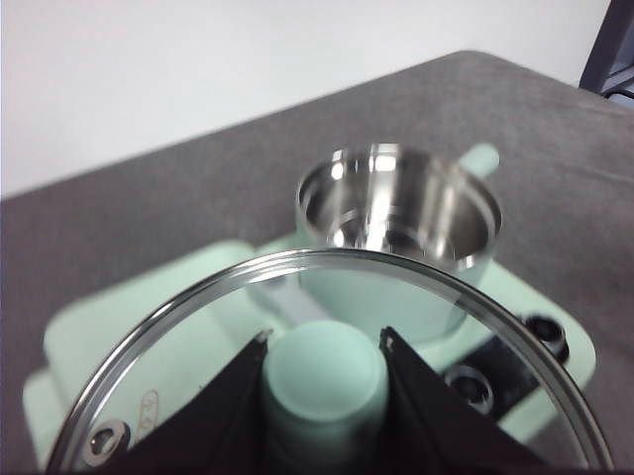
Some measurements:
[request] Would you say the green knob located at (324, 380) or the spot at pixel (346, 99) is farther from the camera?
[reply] the spot at pixel (346, 99)
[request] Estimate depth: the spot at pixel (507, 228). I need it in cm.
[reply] about 53.8 cm
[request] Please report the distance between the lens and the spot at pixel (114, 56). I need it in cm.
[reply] about 54.6 cm
